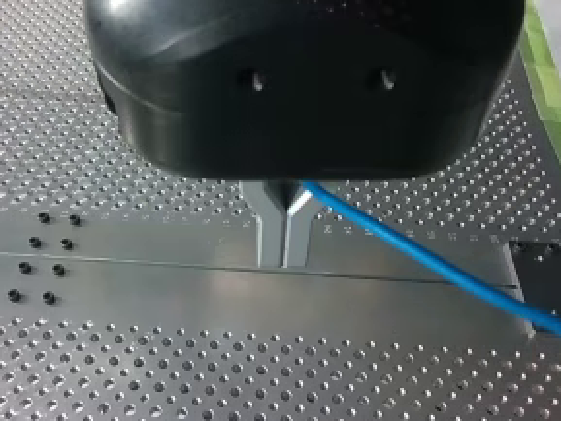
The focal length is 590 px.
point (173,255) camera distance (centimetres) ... 55
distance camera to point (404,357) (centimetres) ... 49
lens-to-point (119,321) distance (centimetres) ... 49
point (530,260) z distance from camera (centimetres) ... 57
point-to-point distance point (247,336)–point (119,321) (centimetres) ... 11
